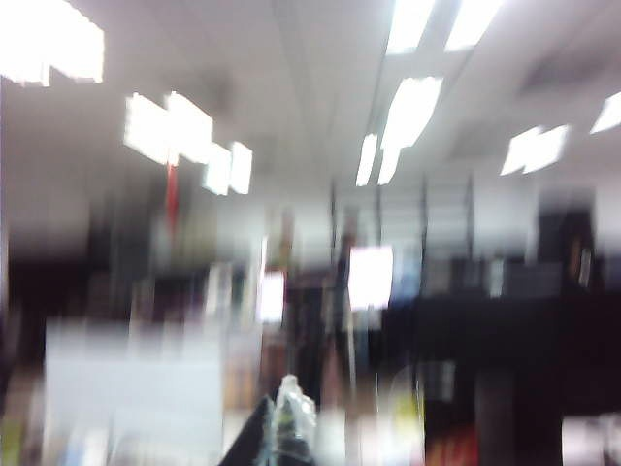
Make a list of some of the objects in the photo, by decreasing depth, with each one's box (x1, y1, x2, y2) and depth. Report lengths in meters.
- red hanging strip: [166, 163, 179, 236]; 5.043 m
- fluorescent ceiling light: [348, 247, 393, 312]; 4.784 m
- fluorescent ceiling light: [356, 134, 377, 186]; 4.638 m
- fluorescent ceiling light: [167, 91, 212, 164]; 3.907 m
- fluorescent ceiling light: [124, 93, 170, 165]; 3.881 m
- fluorescent ceiling light: [381, 77, 442, 149]; 3.630 m

